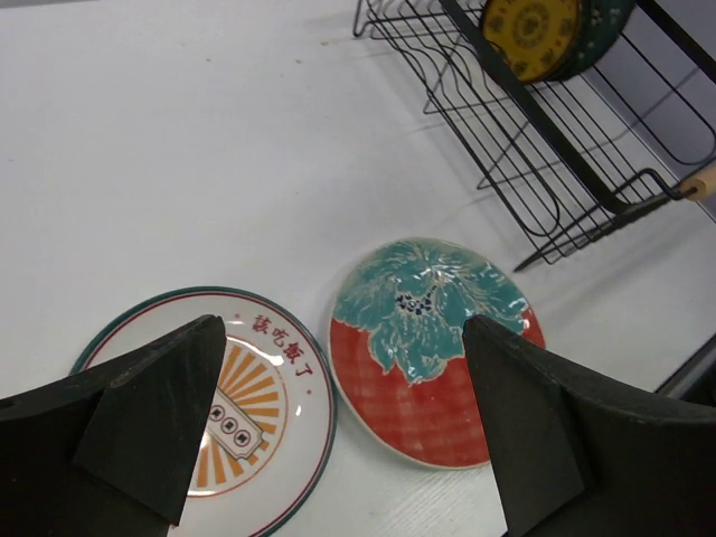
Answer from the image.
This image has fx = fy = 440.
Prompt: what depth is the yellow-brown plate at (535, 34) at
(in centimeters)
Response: Around 57.6 cm.

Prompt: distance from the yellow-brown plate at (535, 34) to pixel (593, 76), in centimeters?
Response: Around 19.5 cm.

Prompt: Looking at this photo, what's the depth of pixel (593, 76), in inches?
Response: Around 27.8 in.

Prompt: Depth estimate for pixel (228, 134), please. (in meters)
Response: Around 0.464 m.

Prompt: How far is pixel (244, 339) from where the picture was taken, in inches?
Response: Around 14.5 in.

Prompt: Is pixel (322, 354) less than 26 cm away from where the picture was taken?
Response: No.

